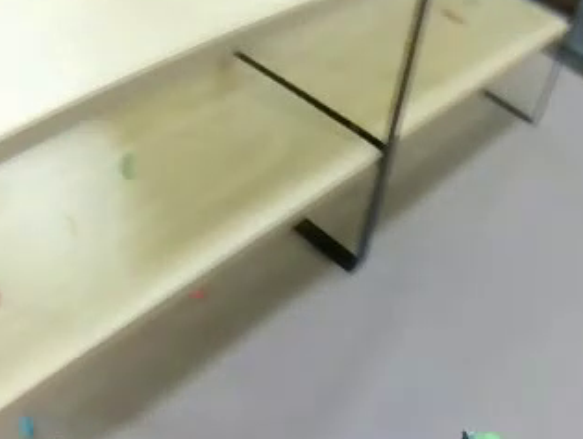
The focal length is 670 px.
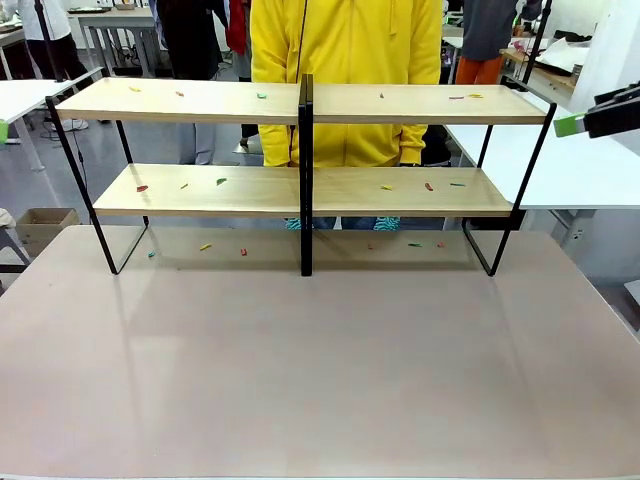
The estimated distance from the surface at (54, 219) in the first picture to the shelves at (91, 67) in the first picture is 20.7 centimetres.
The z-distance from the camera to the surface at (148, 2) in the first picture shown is 35.5 centimetres.
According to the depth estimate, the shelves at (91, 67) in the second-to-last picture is 30.8 centimetres from the camera.
